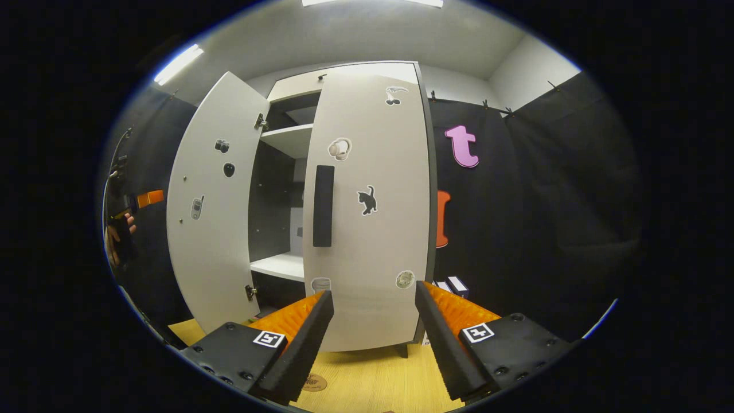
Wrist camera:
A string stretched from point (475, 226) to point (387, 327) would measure 720 millimetres.
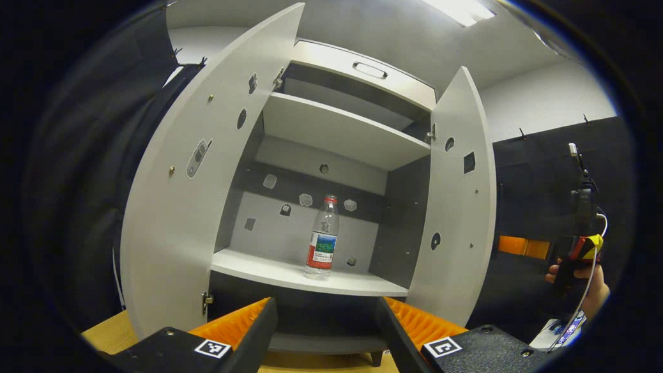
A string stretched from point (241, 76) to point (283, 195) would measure 459 millimetres.
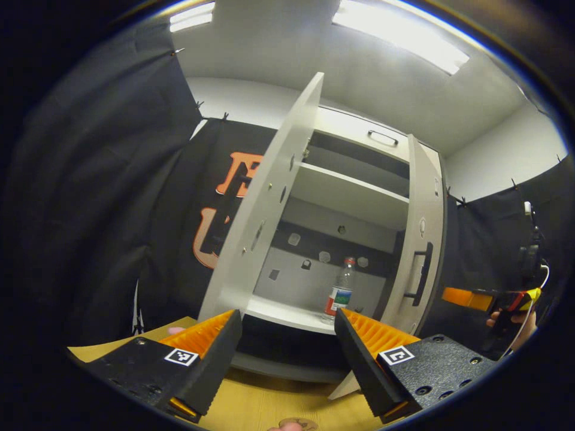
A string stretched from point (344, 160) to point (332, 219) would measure 260 millimetres.
